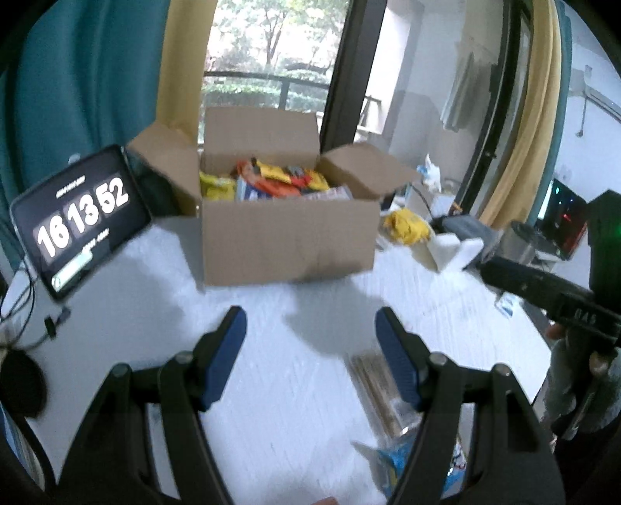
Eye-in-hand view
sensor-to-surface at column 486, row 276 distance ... 136 mm
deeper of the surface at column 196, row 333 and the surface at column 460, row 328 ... the surface at column 460, row 328
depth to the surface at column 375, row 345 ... 290 mm
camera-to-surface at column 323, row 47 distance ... 420 mm
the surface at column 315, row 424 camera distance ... 197 mm
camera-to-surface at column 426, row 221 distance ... 544 mm
